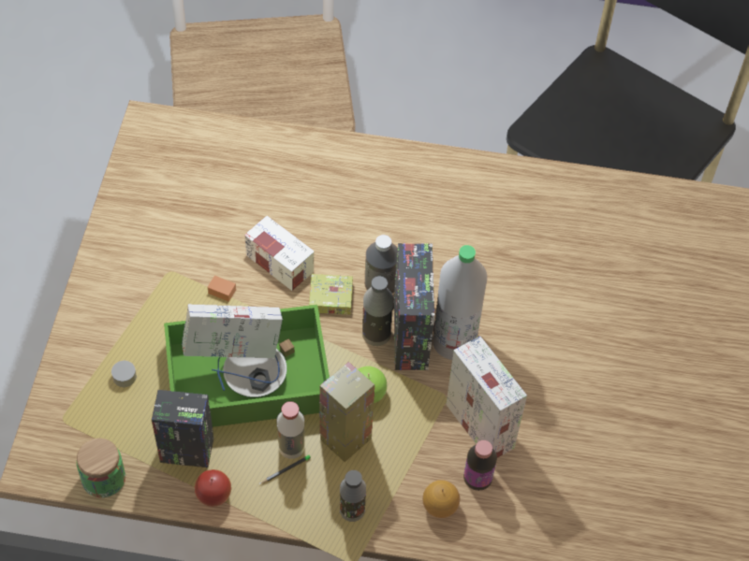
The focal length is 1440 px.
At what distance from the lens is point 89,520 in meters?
3.412

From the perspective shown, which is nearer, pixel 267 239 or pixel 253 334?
pixel 253 334

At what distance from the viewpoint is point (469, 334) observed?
2775mm

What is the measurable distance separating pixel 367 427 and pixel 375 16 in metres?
1.993

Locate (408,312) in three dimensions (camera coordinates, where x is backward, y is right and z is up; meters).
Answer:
(-2.664, 0.063, -0.060)

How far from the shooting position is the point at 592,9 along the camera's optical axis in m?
4.402

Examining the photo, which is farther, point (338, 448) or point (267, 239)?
point (267, 239)

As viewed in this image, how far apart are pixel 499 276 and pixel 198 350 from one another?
0.652m

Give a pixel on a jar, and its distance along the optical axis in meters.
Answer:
[100,467], 2.587 meters

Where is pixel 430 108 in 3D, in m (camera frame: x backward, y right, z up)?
(-4.160, 0.161, 0.497)

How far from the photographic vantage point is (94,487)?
261.7 cm

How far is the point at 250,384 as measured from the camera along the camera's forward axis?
9.157ft

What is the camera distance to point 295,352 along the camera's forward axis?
9.314 ft

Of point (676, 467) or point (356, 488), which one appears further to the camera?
point (676, 467)

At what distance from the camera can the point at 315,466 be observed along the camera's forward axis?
2.705 meters

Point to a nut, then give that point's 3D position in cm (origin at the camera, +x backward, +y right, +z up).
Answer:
(257, 373), at (-277.7, -22.5, -18.0)

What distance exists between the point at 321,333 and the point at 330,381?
22.8 cm

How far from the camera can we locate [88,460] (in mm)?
2594

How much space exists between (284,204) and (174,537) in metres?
0.888
